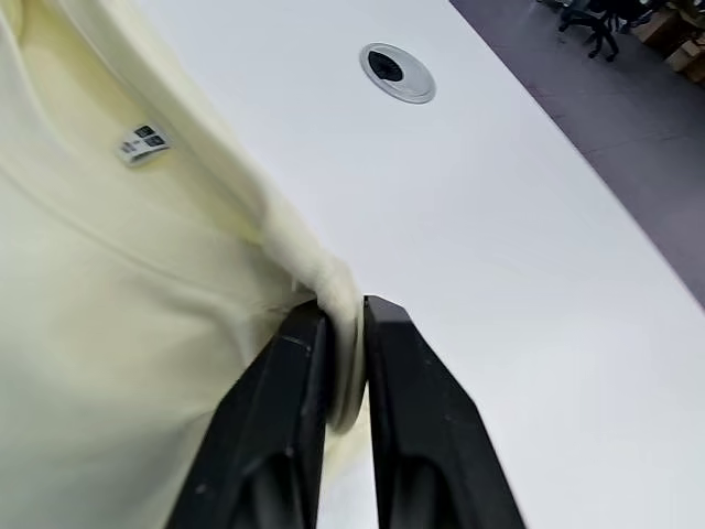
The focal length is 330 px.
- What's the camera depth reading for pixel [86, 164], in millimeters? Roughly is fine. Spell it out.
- one hundred thirty-three millimetres
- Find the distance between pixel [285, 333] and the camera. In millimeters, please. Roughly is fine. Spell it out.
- seventy-three millimetres
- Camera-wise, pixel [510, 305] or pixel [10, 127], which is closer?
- pixel [10, 127]
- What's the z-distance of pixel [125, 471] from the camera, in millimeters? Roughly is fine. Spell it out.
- one hundred one millimetres
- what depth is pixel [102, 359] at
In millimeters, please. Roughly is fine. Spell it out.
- one hundred ten millimetres
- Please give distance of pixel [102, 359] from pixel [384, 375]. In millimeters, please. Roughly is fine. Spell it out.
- one hundred millimetres
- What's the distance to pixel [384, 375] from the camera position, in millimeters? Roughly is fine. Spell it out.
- sixty-three millimetres
